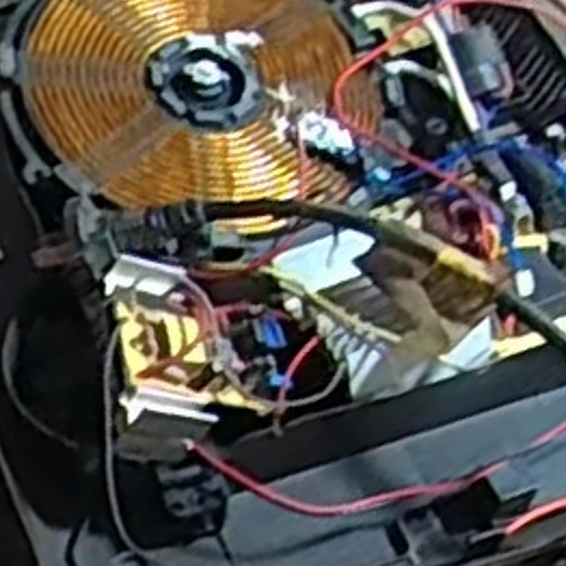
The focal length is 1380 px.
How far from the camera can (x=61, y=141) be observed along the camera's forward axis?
0.535 metres

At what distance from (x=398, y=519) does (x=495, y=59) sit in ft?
0.727

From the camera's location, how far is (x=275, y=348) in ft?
1.571

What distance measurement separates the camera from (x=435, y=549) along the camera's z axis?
0.477 m

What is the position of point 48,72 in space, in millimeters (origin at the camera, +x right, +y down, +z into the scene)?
(-94, -84, 552)

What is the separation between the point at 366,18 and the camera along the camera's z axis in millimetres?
626

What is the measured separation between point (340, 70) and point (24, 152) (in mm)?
144

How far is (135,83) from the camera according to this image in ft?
1.833

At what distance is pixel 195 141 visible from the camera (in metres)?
0.554

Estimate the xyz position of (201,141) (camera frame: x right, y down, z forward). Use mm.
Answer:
(-33, -56, 555)

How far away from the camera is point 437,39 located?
604mm

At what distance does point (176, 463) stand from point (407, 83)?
0.726ft

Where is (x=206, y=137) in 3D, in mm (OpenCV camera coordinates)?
(-31, -58, 556)

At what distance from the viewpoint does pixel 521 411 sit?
53.7 centimetres

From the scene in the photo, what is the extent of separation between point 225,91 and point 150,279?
4.65 inches

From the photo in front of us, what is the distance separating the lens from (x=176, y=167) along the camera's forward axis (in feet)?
1.784
